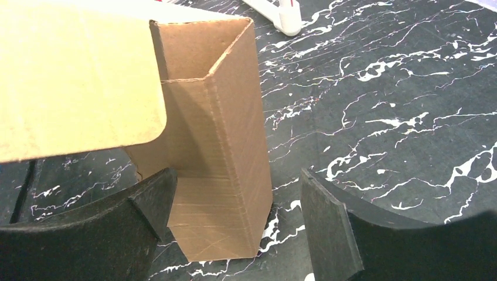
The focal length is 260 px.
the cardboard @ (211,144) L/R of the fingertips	left
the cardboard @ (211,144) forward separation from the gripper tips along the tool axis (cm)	0.8
